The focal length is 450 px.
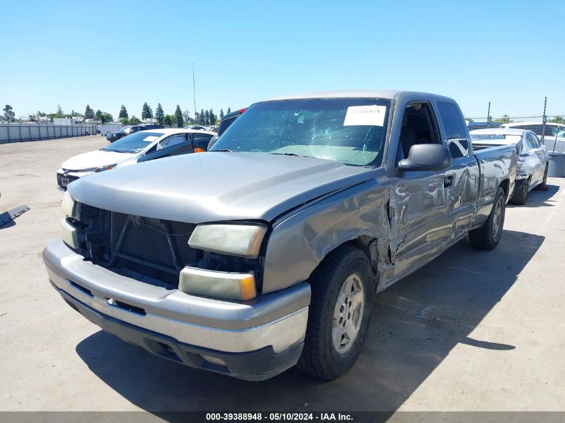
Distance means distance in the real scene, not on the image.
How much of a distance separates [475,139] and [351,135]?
8148 mm

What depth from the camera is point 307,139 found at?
3.61m

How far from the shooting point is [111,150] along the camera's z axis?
34.1 feet

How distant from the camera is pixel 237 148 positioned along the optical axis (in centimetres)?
391

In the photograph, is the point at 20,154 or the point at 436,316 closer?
the point at 436,316

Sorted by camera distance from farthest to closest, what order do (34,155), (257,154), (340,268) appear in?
1. (34,155)
2. (257,154)
3. (340,268)

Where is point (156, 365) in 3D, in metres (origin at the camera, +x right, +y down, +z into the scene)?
(-0.88, 1.08, 3.15)

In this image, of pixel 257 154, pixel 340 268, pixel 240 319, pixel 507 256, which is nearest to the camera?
pixel 240 319

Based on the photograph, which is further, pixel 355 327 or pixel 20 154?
pixel 20 154

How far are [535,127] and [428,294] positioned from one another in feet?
53.6

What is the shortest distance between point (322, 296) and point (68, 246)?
71.3 inches

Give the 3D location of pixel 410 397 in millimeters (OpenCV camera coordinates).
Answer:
(795, 1157, 2816)

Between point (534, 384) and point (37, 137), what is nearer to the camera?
point (534, 384)

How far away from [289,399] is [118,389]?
3.56ft

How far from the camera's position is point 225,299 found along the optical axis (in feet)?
7.26

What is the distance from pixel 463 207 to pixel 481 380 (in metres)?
2.07

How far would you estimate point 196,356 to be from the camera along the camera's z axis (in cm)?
230

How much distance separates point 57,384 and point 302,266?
6.04ft

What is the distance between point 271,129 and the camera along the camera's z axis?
12.8ft

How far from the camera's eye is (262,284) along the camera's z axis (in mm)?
2254

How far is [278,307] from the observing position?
225 centimetres

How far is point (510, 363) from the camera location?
10.6ft

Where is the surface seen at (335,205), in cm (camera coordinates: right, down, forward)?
(31, -4, 266)
